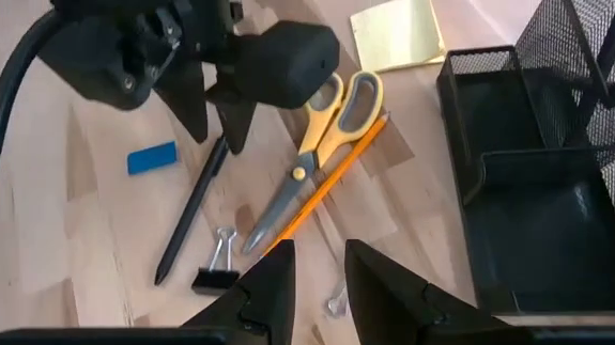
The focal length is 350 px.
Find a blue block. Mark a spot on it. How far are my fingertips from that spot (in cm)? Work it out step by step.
Where the fingertips would meet: pixel (325, 251), depth ≈ 10.9 cm
Blue block: pixel (155, 156), depth ≈ 31.7 cm
Ahead = object depth - fingertip depth = 31.7 - 10.9 = 20.8 cm
Right of the fingertips ≈ -13.5 cm
Down from the fingertips ≈ -5.2 cm
Straight-line distance = √(ahead² + right² + down²) = √(20.8² + (-13.5)² + (-5.2)²) = 25.3 cm
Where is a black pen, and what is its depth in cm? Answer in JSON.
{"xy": [215, 167], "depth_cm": 30.6}
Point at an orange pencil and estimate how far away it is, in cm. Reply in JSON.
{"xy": [379, 124], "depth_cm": 29.9}
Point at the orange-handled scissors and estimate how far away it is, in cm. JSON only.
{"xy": [341, 116], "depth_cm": 30.0}
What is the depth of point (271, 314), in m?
0.062
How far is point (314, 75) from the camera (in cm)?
18.9
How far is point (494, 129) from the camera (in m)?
0.286
